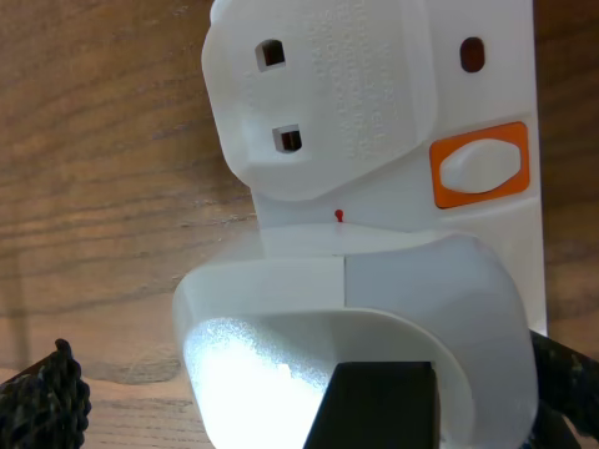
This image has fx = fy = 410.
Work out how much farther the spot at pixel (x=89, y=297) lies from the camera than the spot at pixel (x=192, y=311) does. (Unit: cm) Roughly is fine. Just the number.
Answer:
8
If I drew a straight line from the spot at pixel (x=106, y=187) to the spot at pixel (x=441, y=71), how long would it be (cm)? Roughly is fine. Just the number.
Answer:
11
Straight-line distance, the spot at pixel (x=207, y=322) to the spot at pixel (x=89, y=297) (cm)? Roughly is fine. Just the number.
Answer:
11
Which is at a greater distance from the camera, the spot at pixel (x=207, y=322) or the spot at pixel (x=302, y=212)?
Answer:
spot at pixel (x=302, y=212)
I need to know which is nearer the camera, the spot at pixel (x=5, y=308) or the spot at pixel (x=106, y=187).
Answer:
spot at pixel (x=106, y=187)
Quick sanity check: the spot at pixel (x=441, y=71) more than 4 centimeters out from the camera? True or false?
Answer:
true
